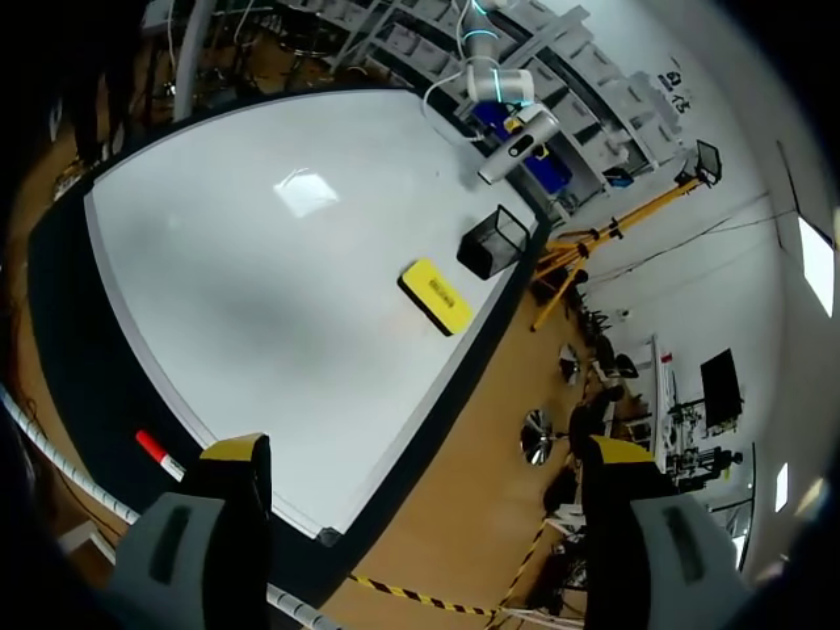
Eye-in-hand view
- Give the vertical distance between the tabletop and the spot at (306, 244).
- 0.000 m
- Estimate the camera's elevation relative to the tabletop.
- 0.291 m
